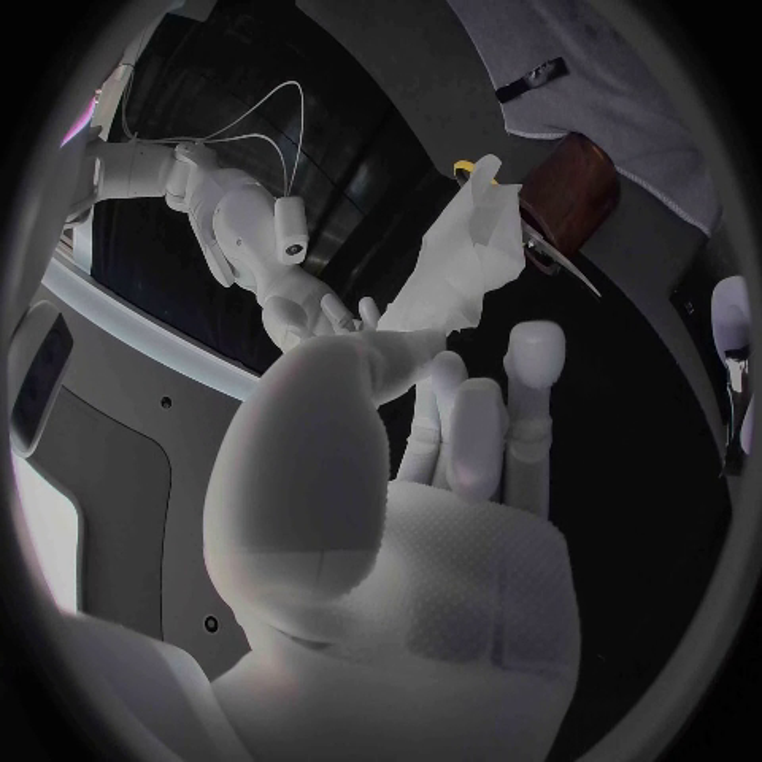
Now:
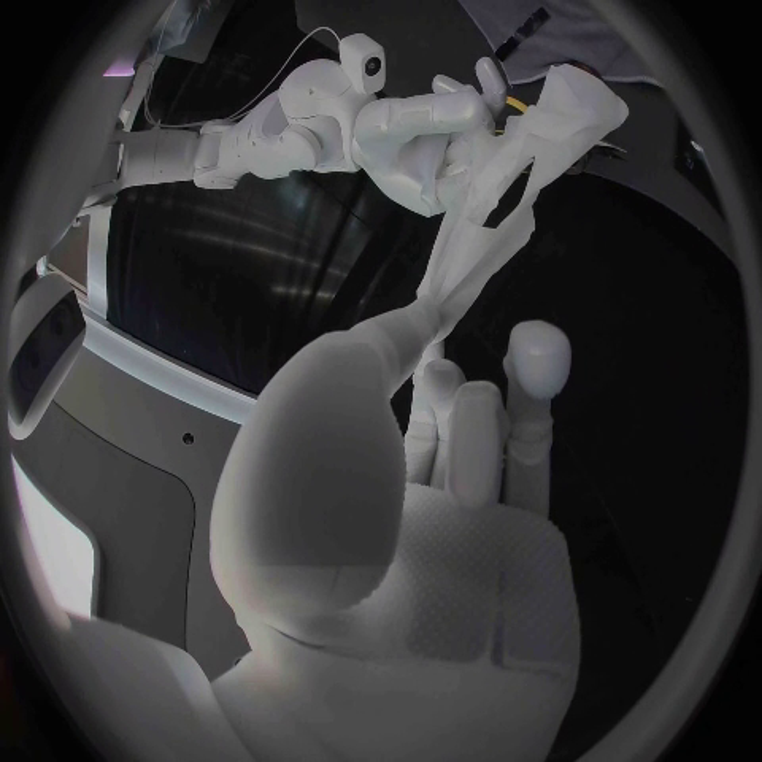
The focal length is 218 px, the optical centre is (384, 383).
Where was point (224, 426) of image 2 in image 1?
[201, 390]
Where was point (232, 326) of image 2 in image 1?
[213, 292]
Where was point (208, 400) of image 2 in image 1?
[186, 363]
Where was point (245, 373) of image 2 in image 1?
[224, 338]
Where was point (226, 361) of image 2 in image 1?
[205, 325]
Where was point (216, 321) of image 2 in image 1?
[197, 286]
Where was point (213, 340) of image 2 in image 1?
[194, 304]
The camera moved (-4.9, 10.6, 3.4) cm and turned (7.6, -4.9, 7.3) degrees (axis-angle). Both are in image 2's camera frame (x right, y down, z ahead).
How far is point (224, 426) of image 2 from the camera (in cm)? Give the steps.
Match in image 1: (201, 390)
Lens distortion: too large to triangulate
Depth ≈ 104.6 cm
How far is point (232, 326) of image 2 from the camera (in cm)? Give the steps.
Match in image 1: (213, 292)
Lens distortion: too large to triangulate
Depth ≈ 105.4 cm
